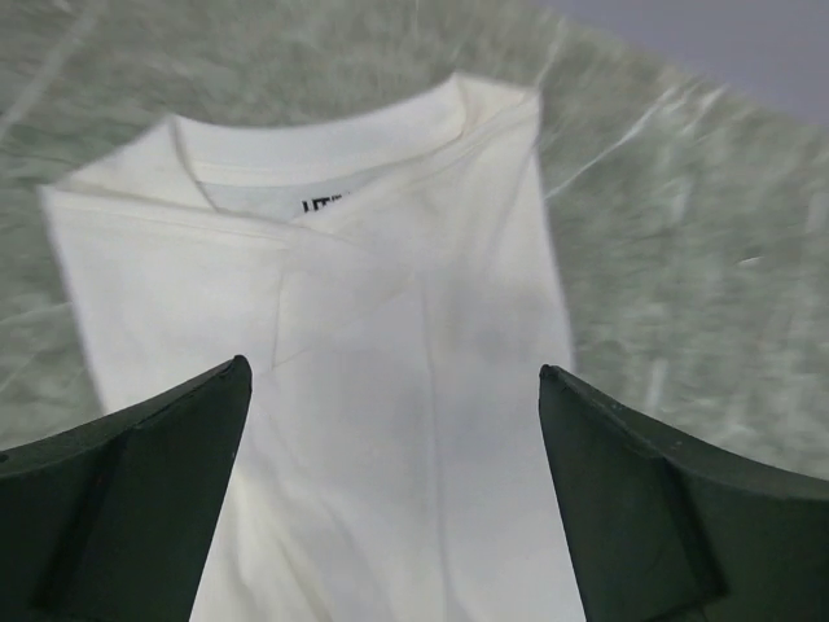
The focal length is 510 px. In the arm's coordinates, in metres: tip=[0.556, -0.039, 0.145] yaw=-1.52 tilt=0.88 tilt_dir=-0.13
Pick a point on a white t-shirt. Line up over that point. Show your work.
White t-shirt: at (367, 253)
Spot straight below the gripper: (354, 343)
Error right in the image: about 0.006 m
Error up in the image: about 0.048 m
Image right, in the arm's axes = (cos(yaw), sin(yaw)) = (cos(-1.52), sin(-1.52)) = (0.051, -0.999)
Image up, in the arm's axes = (-sin(yaw), cos(yaw)) = (0.999, 0.051)
Move = error right * image right + error up * image up = 0.006 * (0.051, -0.999) + 0.048 * (0.999, 0.051) = (0.048, -0.004) m
Goal = tip + move = (0.556, -0.039) + (0.048, -0.004) = (0.604, -0.043) m
Distance to move = sqrt(0.048^2 + (-0.004)^2) = 0.048 m
Already lined up (within 0.02 m)? 0.048 >= 0.02, so no
